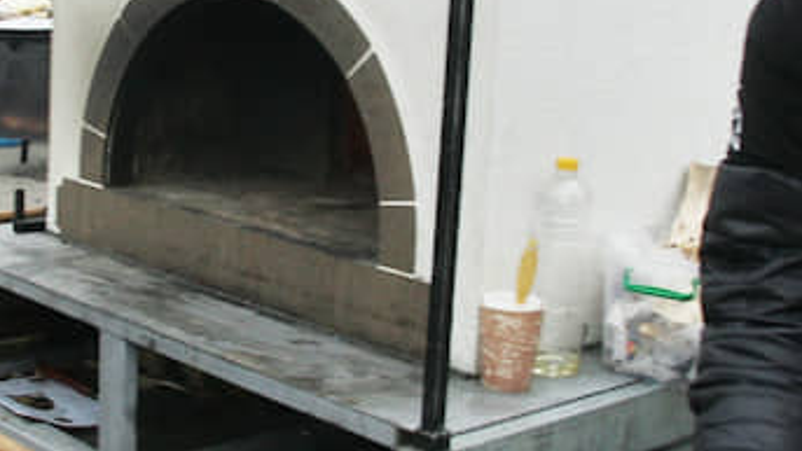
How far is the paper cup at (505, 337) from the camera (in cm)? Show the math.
Edges: (512, 295), (505, 393)
Actual size ≈ 19.2 cm
Apparent size = √((512 - 505)² + (393 - 295)²) = 98 px
Focal length ≈ 1290 px
Distance = focal length × actual size / apparent size = 1290 × 19.2 / 98 = 252.7 cm
